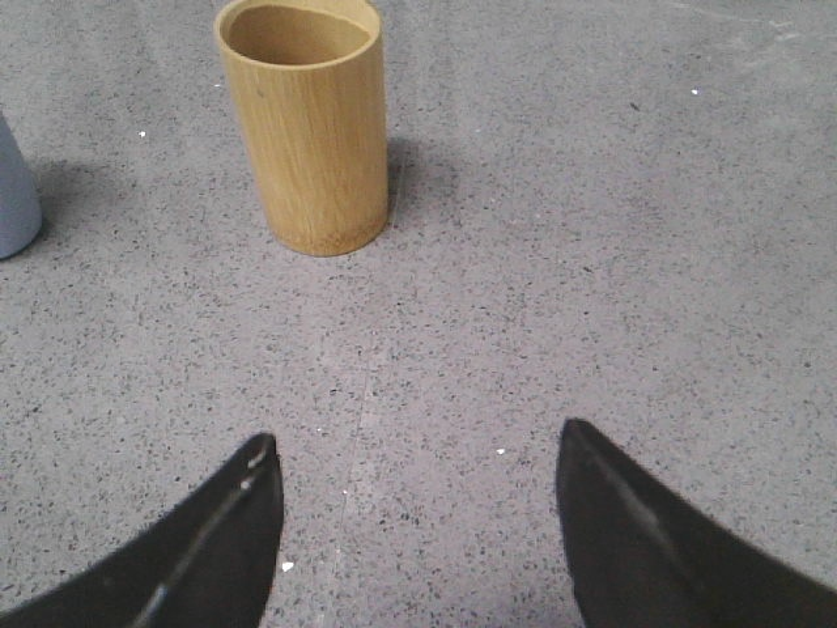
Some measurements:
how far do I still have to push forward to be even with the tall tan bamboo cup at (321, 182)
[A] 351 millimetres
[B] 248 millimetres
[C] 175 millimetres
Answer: B
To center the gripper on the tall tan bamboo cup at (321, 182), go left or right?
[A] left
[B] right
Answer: A
